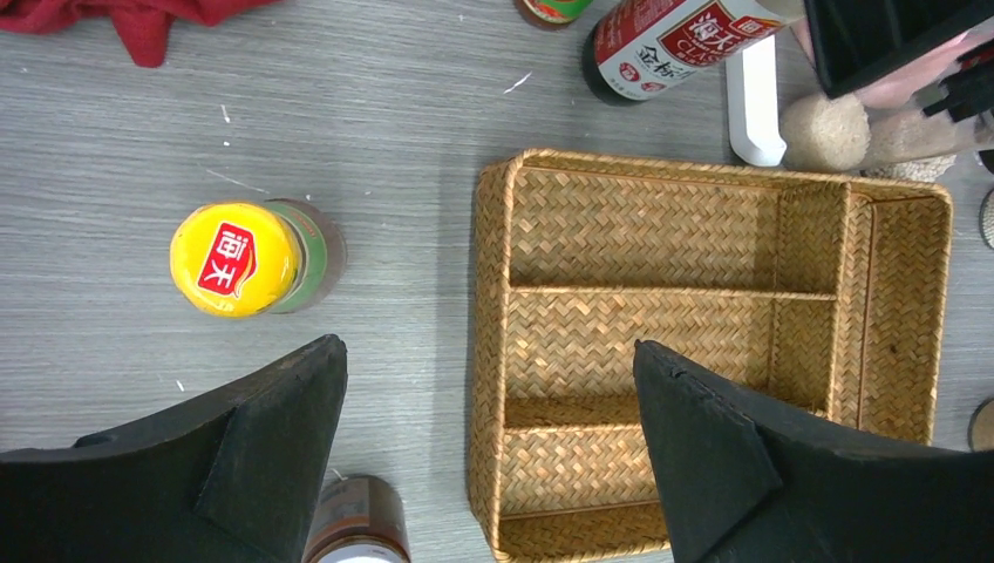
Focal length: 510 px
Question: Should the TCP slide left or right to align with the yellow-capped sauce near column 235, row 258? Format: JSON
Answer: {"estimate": "left"}

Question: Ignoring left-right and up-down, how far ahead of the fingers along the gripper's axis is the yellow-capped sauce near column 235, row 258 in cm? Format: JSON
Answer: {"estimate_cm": 1.1}

